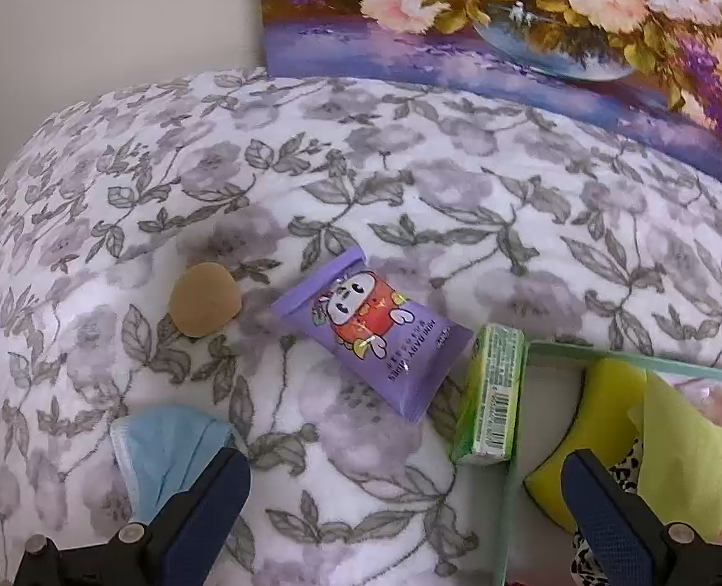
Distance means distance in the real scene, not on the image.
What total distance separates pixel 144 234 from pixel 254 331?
150mm

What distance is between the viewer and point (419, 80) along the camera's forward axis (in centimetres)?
37.3

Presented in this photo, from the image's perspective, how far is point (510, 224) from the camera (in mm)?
269

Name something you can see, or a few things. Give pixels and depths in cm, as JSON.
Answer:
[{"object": "tray", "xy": [509, 517], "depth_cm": 14.9}, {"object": "blue face mask", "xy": [165, 459], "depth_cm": 17.7}, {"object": "flowered bench", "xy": [341, 177], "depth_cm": 28.1}, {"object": "purple snack pouch", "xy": [369, 334], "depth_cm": 20.7}, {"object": "green pack", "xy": [489, 397], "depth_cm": 16.1}, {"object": "tan round puff", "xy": [203, 299], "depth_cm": 23.9}]

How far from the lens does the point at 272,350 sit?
0.230 metres

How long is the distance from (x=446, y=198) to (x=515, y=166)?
82 mm

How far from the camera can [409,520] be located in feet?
0.576

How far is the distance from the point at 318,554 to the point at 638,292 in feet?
0.923

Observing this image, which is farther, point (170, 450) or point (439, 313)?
point (439, 313)

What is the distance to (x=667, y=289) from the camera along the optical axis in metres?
0.236

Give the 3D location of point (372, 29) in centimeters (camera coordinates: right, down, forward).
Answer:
(0.3, -28.0, 33.8)

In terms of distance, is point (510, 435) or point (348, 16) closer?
point (510, 435)

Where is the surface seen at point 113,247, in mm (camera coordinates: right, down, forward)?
(-217, -46, 287)

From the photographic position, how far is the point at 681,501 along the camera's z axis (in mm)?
99

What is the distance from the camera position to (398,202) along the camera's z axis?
0.929 feet

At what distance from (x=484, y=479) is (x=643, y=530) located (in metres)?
0.140

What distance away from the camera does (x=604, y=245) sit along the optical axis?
25.8 cm
